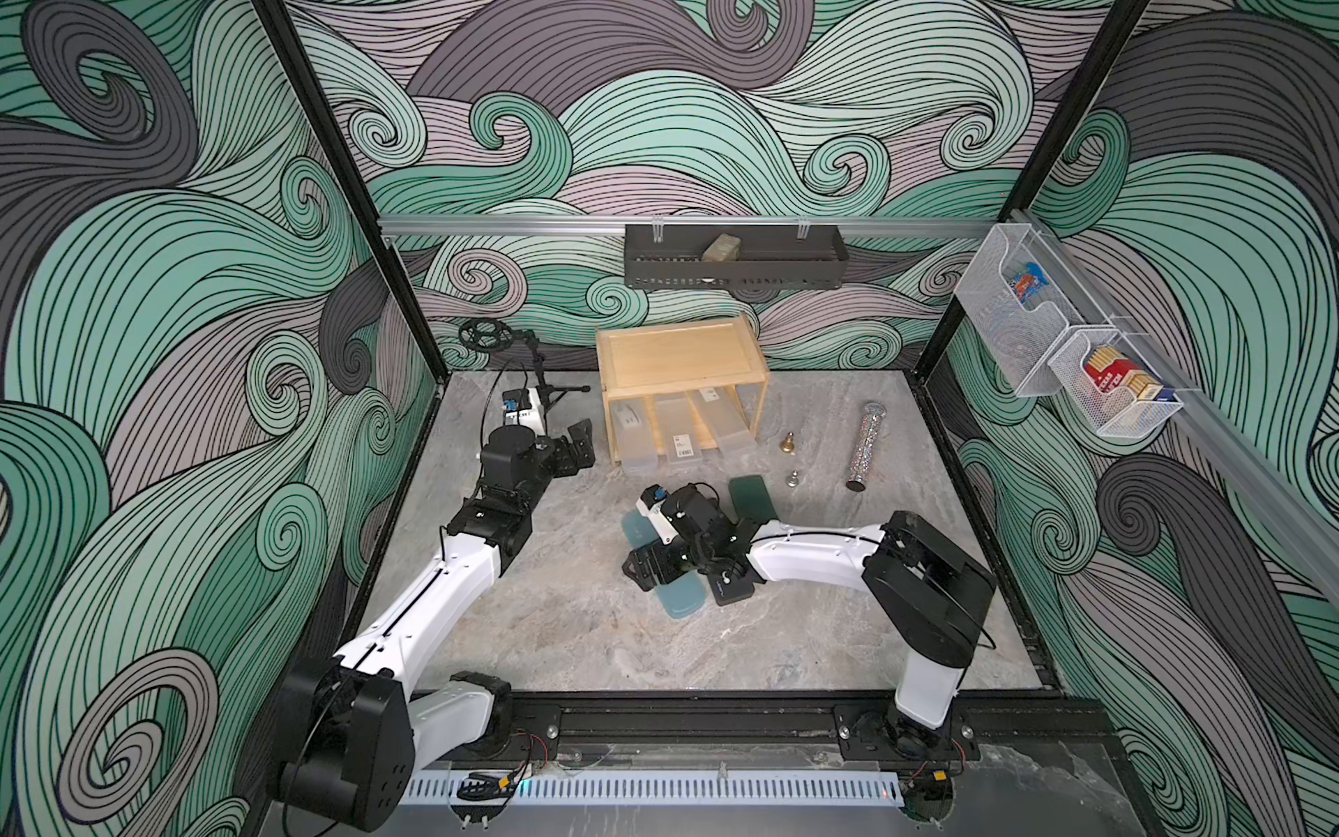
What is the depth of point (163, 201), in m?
0.58
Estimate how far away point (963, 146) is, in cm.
87.3
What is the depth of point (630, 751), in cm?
73.8
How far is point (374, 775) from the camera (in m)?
0.39
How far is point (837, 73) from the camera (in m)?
0.80
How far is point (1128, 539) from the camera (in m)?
0.74
